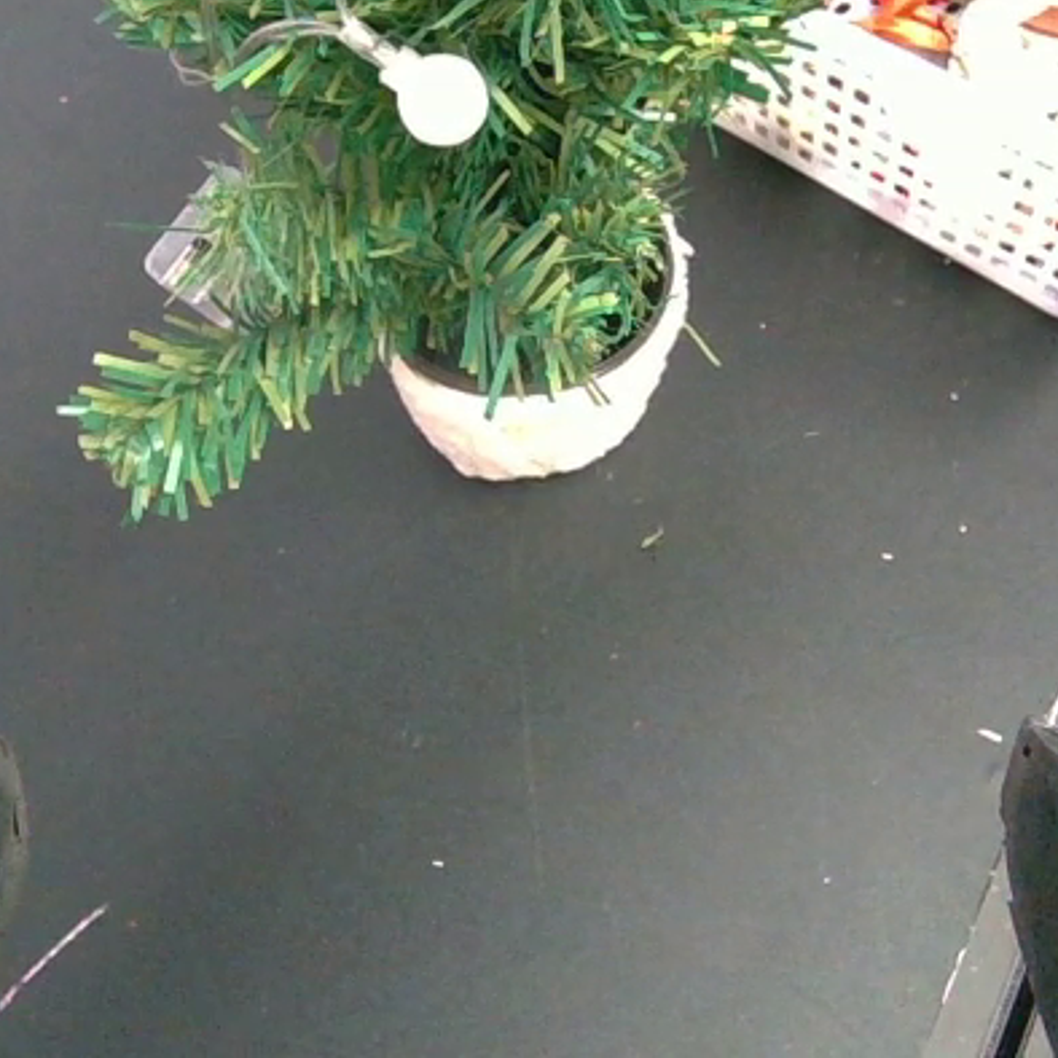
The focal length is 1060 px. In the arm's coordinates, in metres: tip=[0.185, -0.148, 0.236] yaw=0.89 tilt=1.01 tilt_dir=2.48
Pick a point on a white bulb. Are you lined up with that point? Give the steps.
White bulb: at (439, 89)
Going straight down, the gripper lands at: (555, 986)
Gap right in the picture ≈ -0.014 m
Gap up in the picture ≈ 0.120 m
Picture right, in the arm's axes = (cos(yaw), sin(yaw)) = (cos(0.89), sin(0.89)) = (0.629, 0.777)
Picture up, in the arm's axes = (-sin(yaw), cos(yaw)) = (-0.777, 0.629)
Move = gap right · picture right + gap up · picture up = -0.014 · (0.629, 0.777) + 0.120 · (-0.777, 0.629) = (-0.102, 0.065) m
New position = tip + move = (0.185, -0.148) + (-0.102, 0.065) = (0.083, -0.083) m
Length of the move = √((-0.102)² + 0.065²) = 0.121 m
Lined up (within 0.02 m)? 0.121 ≥ 0.02, so no
